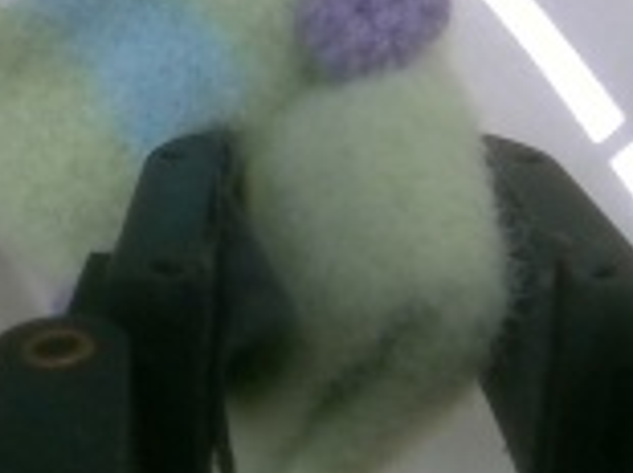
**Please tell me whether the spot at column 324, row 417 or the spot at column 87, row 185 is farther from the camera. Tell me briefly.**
the spot at column 87, row 185

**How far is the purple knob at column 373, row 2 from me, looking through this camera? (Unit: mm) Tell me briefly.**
I'd estimate 94mm.

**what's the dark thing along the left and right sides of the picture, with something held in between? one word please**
gripper

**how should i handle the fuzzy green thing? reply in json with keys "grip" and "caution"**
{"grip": "gentle but steady squeeze, since it looks soft", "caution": "avoid snagging or pulling on the fuzzy fibres"}

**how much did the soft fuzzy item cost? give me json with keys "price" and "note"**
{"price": null, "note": "can't tell the price from a photo, there's no tag or label in view"}

